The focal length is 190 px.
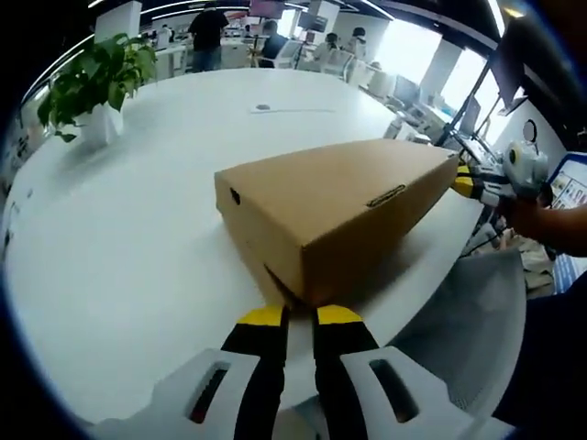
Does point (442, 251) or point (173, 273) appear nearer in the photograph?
point (173, 273)

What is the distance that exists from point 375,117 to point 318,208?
0.744 m

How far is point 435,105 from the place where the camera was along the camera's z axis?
262.6cm

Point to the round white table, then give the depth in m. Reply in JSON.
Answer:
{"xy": [137, 228], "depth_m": 0.209}

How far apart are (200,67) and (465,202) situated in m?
2.991

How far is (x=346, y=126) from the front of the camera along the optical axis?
0.522m

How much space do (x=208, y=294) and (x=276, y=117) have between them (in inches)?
17.53

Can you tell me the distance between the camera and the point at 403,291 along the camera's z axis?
252 mm

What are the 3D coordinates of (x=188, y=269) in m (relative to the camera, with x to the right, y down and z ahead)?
(-0.138, 0.064, 0.203)

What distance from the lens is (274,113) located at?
1.556ft

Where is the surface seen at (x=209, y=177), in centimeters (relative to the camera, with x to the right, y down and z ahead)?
(-15.3, -6.8, 29.4)

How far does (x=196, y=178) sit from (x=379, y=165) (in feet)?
0.920

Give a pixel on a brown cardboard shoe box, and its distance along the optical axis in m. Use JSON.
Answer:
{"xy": [338, 197], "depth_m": 0.097}

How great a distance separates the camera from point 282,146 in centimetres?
38.5

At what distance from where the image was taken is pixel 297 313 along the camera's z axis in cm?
20.7

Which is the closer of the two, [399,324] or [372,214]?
[372,214]

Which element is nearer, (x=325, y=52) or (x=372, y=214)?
(x=372, y=214)

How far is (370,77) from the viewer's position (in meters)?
3.571

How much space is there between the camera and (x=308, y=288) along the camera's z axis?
82mm
